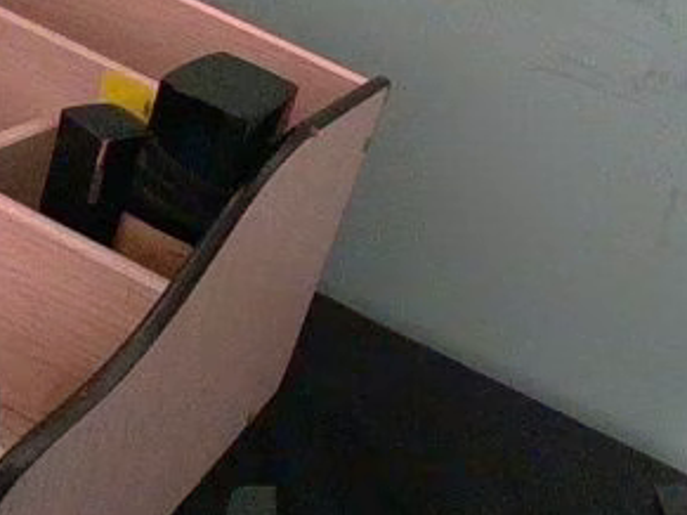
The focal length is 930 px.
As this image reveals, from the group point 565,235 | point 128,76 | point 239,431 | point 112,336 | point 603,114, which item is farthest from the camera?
point 565,235

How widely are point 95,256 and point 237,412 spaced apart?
114mm

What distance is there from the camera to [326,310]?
1.457 ft

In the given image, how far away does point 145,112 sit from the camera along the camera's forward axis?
28.6 cm

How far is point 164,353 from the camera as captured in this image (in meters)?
0.230

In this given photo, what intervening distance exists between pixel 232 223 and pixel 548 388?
25.6 cm

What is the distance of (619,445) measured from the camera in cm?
42.1

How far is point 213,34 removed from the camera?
1.069 feet

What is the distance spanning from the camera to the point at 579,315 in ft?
1.393

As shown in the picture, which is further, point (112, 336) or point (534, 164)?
point (534, 164)

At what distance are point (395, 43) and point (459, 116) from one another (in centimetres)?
4.3

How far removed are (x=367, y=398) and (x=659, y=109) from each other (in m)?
0.172

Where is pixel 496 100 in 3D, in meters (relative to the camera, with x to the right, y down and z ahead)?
(0.067, -0.069, 0.400)

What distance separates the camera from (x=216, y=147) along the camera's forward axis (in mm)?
237

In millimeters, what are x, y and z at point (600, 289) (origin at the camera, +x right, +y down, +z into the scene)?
(117, 14, 416)

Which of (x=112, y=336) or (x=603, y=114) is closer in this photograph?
(x=112, y=336)

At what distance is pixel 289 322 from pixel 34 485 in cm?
15.5

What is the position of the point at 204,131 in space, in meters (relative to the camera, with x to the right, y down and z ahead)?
(-0.034, -0.032, 0.235)

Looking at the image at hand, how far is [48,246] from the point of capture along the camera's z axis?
23.9 centimetres

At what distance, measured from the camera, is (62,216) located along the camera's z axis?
0.268 meters

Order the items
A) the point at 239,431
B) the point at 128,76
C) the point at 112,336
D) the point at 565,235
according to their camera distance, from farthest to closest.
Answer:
the point at 565,235 > the point at 239,431 > the point at 128,76 > the point at 112,336

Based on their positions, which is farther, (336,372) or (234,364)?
(336,372)

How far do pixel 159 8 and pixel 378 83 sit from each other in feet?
0.278
